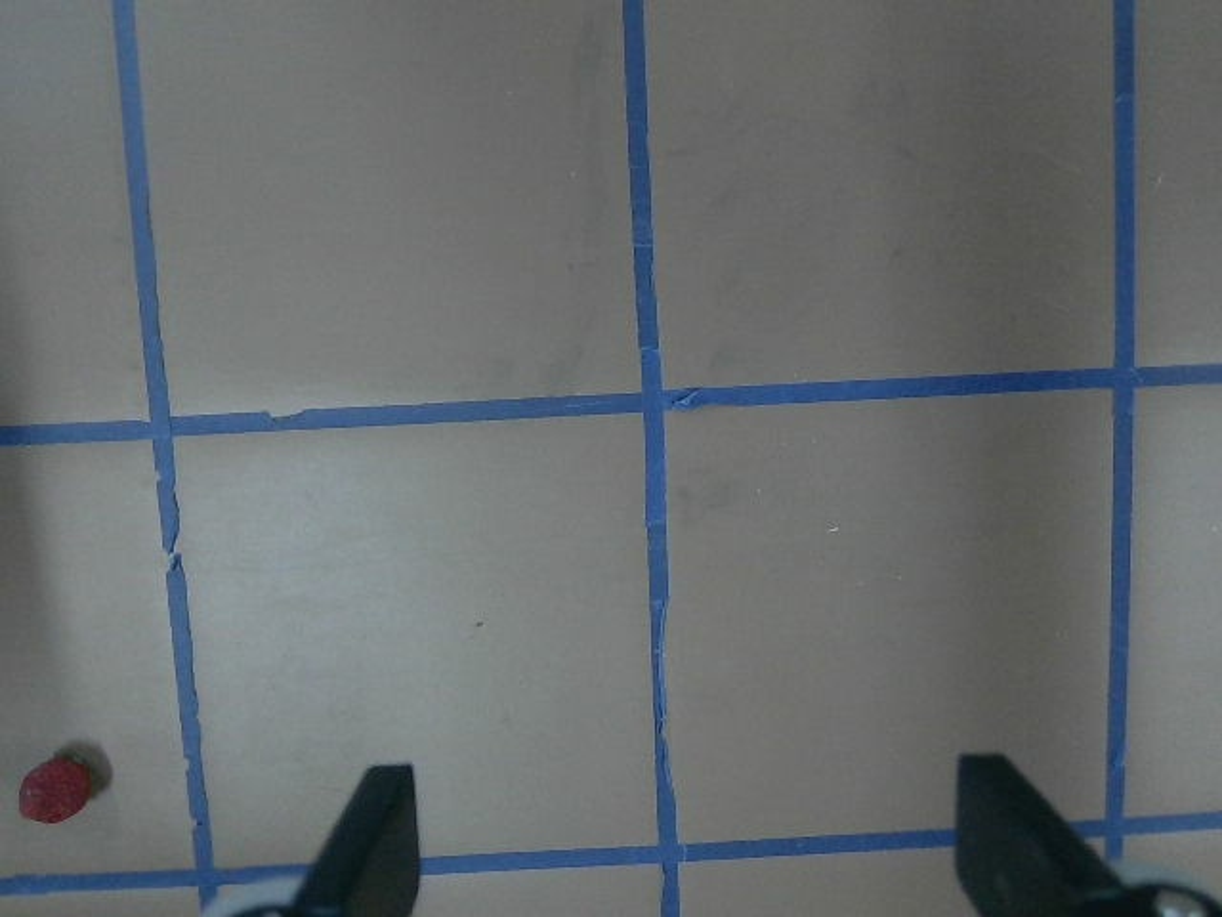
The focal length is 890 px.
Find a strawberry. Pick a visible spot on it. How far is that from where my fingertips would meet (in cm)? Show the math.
Where the fingertips would meet: at (681, 781), depth ~ 16.0 cm
Strawberry: at (58, 788), depth ~ 43.9 cm
Forward = object depth - fingertip depth = 43.9 - 16.0 = 27.9 cm
Right of the fingertips ~ -28.8 cm
Down from the fingertips ~ 10.5 cm
Total distance = sqrt(forward**2 + right**2 + down**2) = sqrt(27.9**2 + (-28.8)**2 + 10.5**2) = 41.4 cm
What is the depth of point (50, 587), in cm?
44.6
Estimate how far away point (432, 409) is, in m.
0.44
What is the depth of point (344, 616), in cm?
45.0
